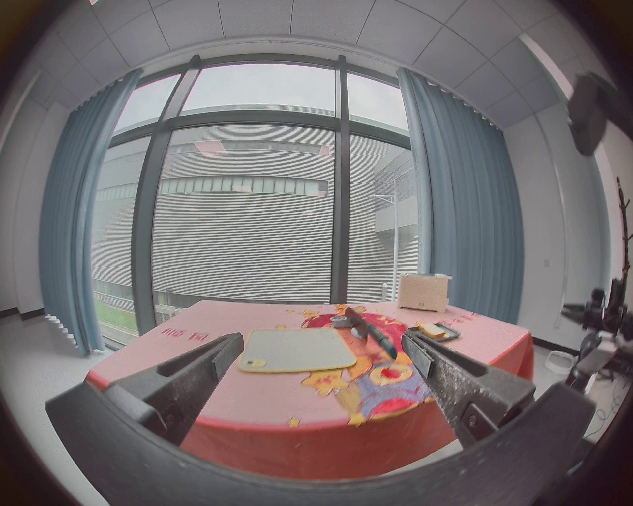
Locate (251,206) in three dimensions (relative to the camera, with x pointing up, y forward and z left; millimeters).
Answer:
(306, 1090, 433)

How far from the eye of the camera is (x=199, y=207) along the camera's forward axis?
103.5cm

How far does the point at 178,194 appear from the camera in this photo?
1005mm

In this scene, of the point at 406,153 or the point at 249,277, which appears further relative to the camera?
the point at 406,153

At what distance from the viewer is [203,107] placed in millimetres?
986

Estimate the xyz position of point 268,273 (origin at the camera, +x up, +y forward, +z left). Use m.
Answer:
(-0.142, 1.122, 0.316)

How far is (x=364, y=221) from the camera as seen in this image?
118.1 centimetres

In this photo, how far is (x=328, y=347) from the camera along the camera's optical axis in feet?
1.347

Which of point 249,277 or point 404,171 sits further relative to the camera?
point 404,171

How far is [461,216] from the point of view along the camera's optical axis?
44.03 inches

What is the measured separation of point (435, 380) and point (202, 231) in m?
1.303

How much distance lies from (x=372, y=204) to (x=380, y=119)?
798 millimetres

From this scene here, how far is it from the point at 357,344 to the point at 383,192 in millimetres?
1108

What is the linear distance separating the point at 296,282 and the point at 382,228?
2.371 ft

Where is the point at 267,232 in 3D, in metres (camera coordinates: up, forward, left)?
(0.129, 1.113, 0.323)

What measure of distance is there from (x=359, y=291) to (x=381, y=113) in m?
1.503

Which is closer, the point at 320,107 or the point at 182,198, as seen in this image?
the point at 182,198

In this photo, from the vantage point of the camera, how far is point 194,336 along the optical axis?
387 millimetres

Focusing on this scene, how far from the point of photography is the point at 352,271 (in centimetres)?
116.8

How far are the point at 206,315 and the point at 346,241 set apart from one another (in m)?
0.826

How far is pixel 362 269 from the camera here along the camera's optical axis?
1.186m
